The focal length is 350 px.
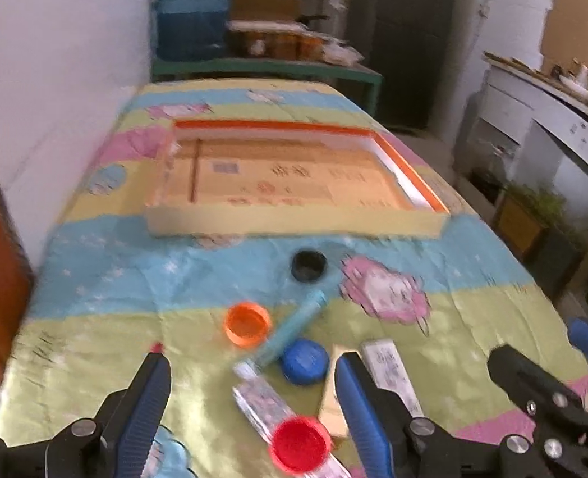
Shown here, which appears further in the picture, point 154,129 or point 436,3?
point 436,3

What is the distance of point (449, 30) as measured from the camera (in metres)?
1.888

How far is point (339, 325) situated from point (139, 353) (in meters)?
0.141

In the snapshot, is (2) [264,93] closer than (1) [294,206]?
No

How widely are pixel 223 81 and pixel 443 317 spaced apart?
76.4 cm

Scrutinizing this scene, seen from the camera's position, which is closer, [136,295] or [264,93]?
[136,295]

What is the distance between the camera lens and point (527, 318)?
11.00 inches

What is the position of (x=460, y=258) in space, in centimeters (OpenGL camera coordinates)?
(17.8, -1.7, -33.6)

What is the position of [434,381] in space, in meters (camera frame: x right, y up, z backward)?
(0.102, -0.097, -0.215)

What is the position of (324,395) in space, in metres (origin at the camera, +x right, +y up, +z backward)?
(0.019, -0.088, -0.182)

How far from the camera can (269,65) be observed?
1.061 metres

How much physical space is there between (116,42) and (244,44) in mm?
663

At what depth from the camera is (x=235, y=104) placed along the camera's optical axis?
2.070 feet

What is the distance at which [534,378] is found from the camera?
0.105 m

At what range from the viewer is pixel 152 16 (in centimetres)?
87.5

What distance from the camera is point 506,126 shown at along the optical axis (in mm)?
1260

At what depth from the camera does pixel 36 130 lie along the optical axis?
0.246m

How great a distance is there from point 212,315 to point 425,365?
0.158 meters

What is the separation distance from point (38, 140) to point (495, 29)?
2465mm

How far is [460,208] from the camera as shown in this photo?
42.4cm

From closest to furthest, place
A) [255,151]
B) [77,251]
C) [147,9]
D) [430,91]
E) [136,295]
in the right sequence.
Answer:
[136,295], [77,251], [255,151], [147,9], [430,91]

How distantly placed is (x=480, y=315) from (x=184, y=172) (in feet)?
1.115

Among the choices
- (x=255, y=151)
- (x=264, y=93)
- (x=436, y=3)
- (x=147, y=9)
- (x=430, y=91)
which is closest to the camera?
(x=255, y=151)
